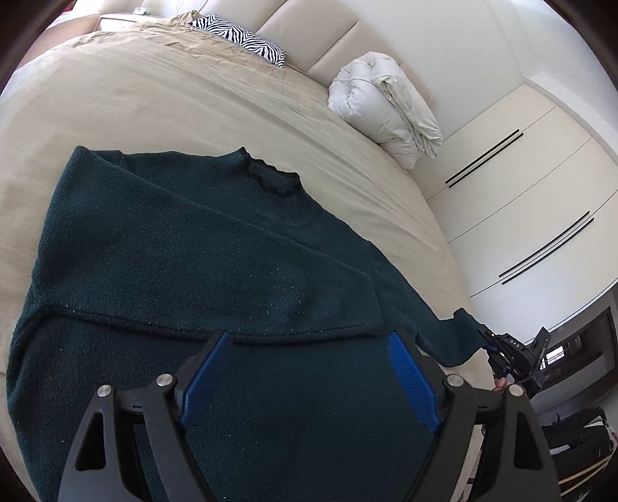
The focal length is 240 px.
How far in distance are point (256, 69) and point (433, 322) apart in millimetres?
1042

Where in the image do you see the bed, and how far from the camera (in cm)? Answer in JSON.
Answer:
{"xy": [162, 97], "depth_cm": 25.1}

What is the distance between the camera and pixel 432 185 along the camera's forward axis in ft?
6.479

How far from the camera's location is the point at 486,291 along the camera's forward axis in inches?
55.58

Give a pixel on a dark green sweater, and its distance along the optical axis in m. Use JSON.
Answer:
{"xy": [174, 251], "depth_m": 0.170}

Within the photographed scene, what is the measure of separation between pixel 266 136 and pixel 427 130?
108.4 centimetres

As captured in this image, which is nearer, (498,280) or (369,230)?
(369,230)

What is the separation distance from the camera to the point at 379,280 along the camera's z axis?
37.2 centimetres

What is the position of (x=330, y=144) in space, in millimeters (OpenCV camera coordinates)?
(62, -352, 618)

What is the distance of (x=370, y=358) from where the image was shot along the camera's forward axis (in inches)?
10.49

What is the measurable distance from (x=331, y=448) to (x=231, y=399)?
0.355ft

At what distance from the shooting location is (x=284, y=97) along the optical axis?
637 mm

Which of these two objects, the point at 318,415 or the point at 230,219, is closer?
the point at 318,415

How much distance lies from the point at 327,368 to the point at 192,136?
0.331m

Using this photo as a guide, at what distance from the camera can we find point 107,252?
0.419 ft

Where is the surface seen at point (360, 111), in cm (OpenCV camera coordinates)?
(24.9, -75.4, 95.7)

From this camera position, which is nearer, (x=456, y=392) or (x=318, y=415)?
(x=456, y=392)

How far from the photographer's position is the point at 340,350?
242mm

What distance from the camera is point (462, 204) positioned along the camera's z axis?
170.7 cm
